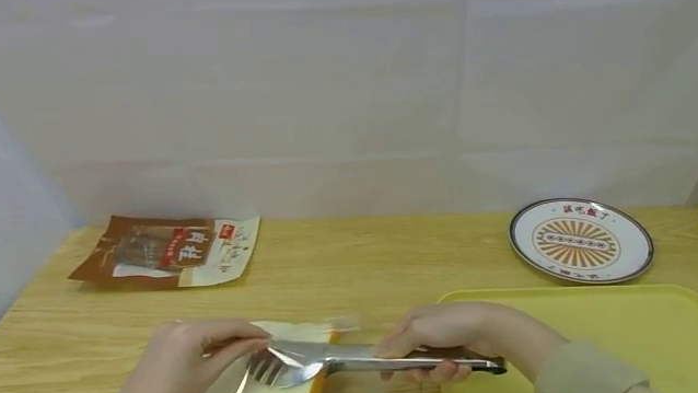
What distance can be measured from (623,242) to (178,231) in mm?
574

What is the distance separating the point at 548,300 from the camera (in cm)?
52.7

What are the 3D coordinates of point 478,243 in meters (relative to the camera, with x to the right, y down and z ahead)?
(0.165, 0.066, 0.646)

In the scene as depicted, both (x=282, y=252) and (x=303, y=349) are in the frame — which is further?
(x=282, y=252)

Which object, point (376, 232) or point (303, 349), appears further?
point (376, 232)

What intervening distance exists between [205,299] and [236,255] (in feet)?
0.273

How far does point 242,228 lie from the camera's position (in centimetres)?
72.2

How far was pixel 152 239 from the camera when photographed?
693mm

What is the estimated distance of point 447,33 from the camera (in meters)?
0.536

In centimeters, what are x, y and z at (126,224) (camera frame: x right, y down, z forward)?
(-28.9, 4.1, 72.0)

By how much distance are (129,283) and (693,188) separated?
73.7cm

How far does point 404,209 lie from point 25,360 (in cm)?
45.4

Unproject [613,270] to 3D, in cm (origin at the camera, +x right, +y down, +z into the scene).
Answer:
(31.5, 9.8, 58.9)

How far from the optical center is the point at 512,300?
20.83 inches

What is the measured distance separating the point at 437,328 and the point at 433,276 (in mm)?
193

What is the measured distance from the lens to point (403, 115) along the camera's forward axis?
60.2 cm

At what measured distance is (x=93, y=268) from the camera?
658 millimetres

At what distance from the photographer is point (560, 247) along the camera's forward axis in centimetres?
63.6

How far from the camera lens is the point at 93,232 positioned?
71.9 centimetres

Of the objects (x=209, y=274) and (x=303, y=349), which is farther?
(x=209, y=274)

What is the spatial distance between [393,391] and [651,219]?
439 mm
